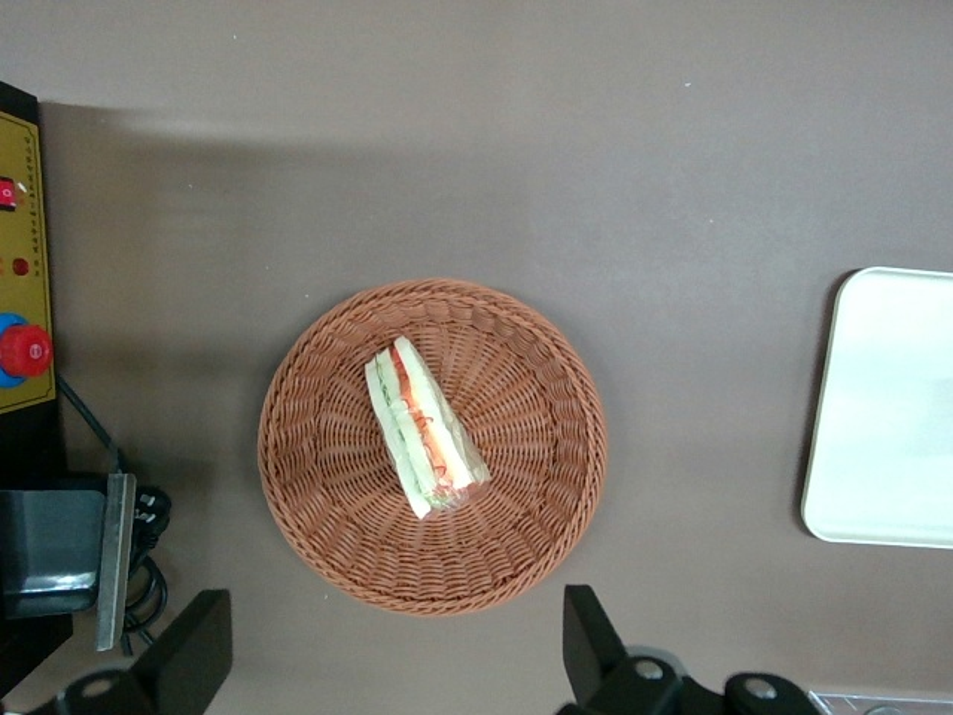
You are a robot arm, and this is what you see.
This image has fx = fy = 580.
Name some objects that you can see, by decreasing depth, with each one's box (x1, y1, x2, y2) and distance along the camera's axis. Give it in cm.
1. white rectangular tray: [803, 268, 953, 548]; 56.1 cm
2. round wicker basket: [258, 280, 606, 615]; 52.5 cm
3. yellow black control box: [0, 112, 55, 414]; 47.4 cm
4. wrapped sandwich: [365, 337, 490, 518]; 42.3 cm

